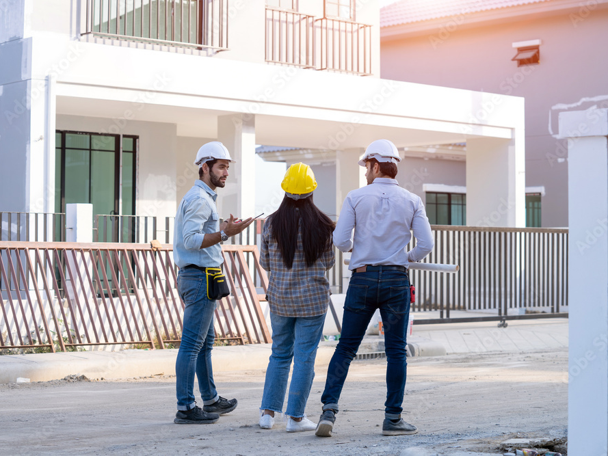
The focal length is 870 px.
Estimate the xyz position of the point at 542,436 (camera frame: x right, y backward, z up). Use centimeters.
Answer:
(144, -521, -126)

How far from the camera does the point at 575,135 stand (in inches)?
153

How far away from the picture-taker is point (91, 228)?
37.0 ft

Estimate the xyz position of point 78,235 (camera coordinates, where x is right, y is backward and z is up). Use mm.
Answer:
(-2910, -11189, -97)

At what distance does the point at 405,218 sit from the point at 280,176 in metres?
17.3

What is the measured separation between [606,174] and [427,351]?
7404 mm

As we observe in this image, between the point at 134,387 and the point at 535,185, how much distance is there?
51.8 feet

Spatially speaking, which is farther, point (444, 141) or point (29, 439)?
point (444, 141)

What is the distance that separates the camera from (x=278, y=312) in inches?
220

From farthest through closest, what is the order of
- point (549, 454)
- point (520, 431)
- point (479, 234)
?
point (479, 234) → point (520, 431) → point (549, 454)

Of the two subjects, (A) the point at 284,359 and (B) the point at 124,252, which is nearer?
(A) the point at 284,359

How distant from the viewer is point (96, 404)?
6.88m

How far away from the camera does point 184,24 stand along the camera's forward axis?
14384mm

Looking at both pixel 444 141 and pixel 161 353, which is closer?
pixel 161 353

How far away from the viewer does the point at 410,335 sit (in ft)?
38.6

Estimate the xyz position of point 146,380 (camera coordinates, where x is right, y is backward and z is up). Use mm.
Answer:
(-1537, -8435, -1484)

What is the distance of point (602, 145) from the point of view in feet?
12.5

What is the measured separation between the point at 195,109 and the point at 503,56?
12.4m

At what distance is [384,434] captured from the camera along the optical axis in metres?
5.44

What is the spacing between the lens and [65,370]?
828 cm

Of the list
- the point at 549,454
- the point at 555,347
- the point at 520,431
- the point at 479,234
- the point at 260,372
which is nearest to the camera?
the point at 549,454

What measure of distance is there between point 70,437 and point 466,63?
65.4 feet

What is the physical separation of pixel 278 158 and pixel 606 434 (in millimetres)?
19057
